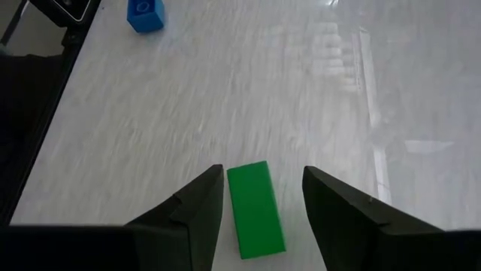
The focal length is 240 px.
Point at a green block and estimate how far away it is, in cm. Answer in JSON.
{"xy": [255, 209], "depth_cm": 16.4}
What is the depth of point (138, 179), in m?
0.205
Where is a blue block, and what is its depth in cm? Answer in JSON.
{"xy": [144, 15], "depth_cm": 23.9}
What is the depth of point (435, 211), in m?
0.157
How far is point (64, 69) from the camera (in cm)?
26.4
